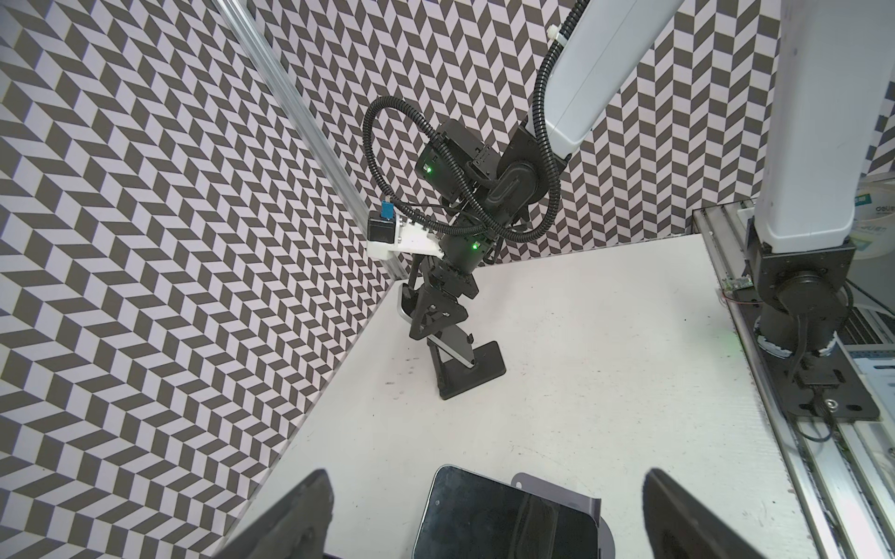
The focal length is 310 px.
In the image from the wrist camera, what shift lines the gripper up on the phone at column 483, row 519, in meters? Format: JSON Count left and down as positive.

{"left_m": -0.003, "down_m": 0.167}

